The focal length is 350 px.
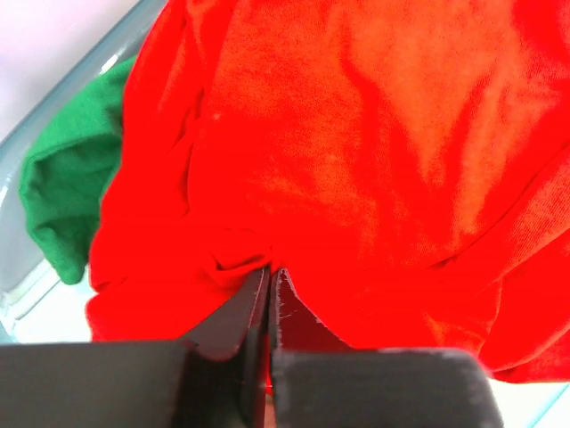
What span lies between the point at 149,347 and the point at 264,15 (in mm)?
128

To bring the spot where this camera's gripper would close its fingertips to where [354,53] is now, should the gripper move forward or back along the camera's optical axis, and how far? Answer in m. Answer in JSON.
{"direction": "back", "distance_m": 0.019}

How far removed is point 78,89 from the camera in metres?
0.150

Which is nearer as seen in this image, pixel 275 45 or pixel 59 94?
pixel 275 45

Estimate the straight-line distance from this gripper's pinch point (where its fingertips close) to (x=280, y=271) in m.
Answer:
0.013

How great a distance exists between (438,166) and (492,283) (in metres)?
0.054

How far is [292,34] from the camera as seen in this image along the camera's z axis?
12.8cm

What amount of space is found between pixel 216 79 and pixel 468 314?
0.139 m

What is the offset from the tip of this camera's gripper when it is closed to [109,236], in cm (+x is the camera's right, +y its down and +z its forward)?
(-7.3, -1.6, 0.5)

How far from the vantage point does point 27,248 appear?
0.663ft

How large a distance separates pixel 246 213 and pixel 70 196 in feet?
0.297

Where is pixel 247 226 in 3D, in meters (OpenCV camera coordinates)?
(-0.017, 0.004, 0.139)

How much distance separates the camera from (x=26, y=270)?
215mm

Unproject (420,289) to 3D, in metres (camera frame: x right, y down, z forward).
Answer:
(0.056, 0.031, 0.148)

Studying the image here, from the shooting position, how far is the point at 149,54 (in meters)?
0.143

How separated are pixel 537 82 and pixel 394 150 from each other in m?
0.062

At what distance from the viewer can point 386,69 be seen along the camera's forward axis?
0.424 feet

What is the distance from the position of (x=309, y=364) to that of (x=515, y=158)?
0.138 m

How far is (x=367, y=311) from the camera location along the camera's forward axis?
0.478ft

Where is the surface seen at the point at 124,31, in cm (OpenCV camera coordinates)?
(-7.4, -8.3, 15.3)

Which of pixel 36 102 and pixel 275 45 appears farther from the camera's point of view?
pixel 36 102

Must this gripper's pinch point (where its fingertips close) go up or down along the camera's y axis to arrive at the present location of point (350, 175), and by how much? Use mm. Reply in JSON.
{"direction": "up", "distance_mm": 40}

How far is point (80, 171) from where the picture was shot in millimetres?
160

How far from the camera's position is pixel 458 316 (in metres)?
0.145
